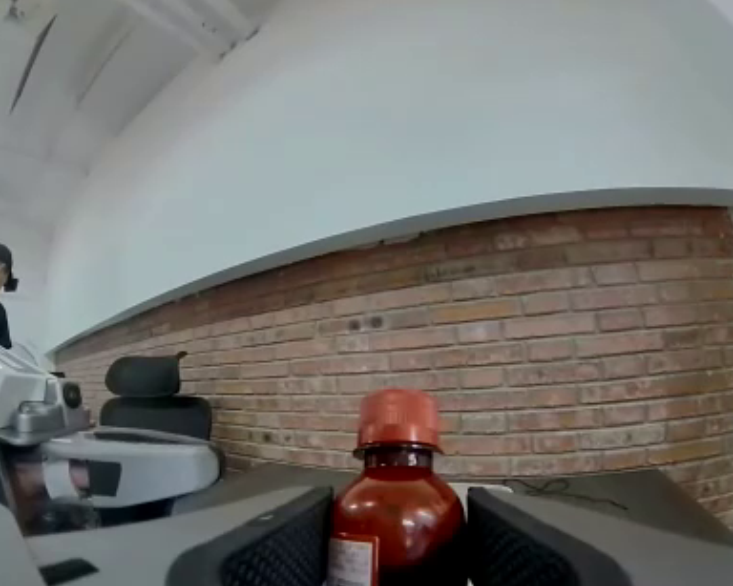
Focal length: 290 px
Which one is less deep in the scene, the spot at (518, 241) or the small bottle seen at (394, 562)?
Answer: The small bottle seen at (394, 562).
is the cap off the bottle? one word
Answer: No
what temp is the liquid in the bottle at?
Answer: Can't tell the liquid's temperature from a photo.
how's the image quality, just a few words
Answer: Evenly lit, a bit soft, wide-angle distortion
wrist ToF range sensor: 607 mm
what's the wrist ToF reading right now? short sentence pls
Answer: The wrist ToF sensor reads 607 mm.
